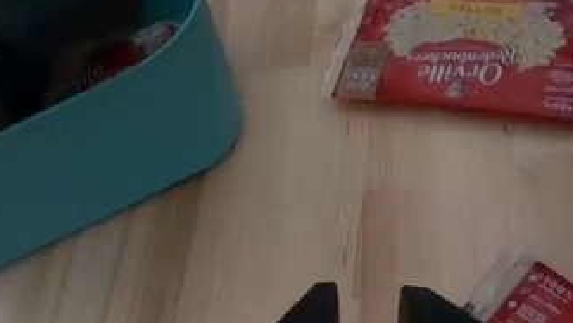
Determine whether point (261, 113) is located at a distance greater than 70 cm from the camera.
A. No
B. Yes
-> A
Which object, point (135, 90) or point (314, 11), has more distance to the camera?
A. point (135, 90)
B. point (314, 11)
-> B
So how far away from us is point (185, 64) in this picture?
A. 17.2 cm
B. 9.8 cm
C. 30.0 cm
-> C
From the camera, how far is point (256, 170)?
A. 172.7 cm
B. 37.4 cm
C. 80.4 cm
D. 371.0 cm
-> B
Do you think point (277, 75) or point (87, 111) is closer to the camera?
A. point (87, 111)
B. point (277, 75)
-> A
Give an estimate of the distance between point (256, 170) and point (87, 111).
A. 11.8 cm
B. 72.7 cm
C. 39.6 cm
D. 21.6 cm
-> A
